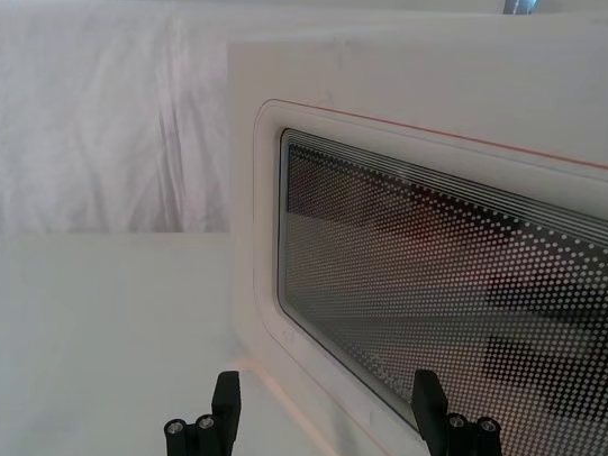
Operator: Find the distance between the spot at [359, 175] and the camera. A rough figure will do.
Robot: about 210 millimetres
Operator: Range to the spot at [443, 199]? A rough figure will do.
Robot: about 179 millimetres
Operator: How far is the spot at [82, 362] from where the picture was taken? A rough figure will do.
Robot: about 365 millimetres
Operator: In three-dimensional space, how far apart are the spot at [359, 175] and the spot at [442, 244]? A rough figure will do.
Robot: about 52 millimetres
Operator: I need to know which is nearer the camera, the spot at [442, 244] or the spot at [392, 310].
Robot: the spot at [442, 244]
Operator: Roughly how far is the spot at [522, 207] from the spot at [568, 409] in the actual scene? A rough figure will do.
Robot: about 75 millimetres
